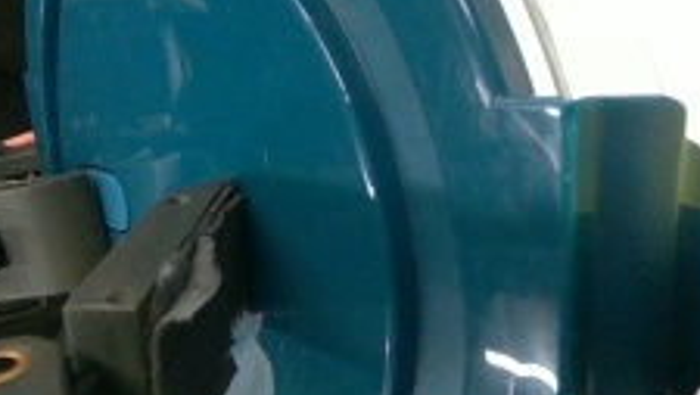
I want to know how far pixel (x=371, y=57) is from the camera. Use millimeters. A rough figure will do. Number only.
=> 79
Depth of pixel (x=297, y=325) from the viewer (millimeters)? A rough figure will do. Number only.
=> 98
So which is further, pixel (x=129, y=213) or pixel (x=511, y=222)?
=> pixel (x=129, y=213)
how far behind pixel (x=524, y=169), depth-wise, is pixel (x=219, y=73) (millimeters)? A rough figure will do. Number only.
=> 38
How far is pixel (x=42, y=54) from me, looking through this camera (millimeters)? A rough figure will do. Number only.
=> 184
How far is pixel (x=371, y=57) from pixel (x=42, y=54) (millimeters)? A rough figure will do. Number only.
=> 137
